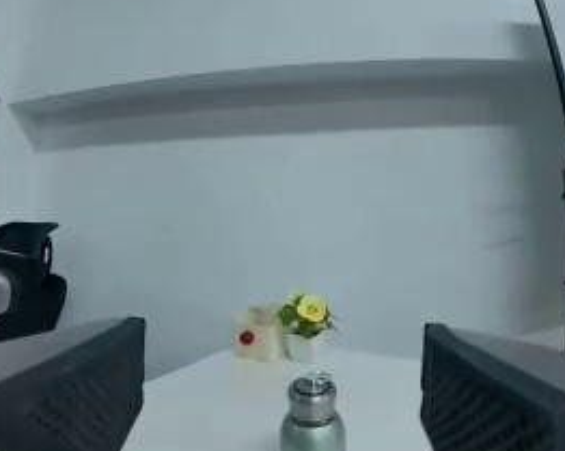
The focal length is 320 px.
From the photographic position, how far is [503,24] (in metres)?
0.750

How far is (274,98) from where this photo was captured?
986mm

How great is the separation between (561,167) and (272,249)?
3.329ft

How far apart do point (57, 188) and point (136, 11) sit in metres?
0.712

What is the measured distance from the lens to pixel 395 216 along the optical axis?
3.171 ft

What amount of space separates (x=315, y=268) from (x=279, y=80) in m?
0.587

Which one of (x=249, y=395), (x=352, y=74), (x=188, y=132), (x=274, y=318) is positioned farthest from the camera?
(x=188, y=132)

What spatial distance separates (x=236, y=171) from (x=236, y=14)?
487mm

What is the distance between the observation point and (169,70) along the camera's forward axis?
85.6 centimetres

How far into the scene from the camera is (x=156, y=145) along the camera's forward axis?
103.5 centimetres

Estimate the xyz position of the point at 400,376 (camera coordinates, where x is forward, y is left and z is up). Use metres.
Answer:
(0.613, -0.228, -0.303)

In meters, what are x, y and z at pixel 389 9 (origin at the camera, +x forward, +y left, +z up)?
(0.787, -0.315, 0.615)

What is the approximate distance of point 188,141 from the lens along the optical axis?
3.353 feet

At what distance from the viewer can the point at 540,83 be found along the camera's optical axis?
34.90 inches

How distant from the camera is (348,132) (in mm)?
968

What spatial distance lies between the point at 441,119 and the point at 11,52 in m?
1.574

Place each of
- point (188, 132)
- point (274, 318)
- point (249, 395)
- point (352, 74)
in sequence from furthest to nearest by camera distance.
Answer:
point (188, 132)
point (352, 74)
point (274, 318)
point (249, 395)

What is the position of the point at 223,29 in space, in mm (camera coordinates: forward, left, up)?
(836, 177, 570)

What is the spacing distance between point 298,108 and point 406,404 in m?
0.834

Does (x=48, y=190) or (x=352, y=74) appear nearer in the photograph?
(x=352, y=74)

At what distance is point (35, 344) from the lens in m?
0.068

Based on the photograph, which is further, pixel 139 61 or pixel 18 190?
pixel 18 190

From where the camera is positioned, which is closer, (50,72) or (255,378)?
(255,378)
